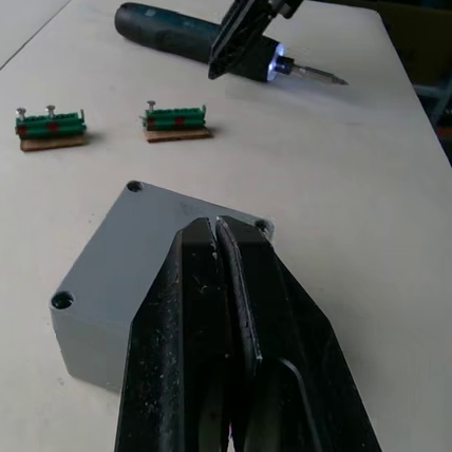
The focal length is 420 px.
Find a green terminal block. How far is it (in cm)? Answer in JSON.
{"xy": [164, 118], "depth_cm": 31.0}
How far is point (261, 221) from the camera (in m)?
0.169
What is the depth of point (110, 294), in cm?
15.4
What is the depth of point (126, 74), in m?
0.378
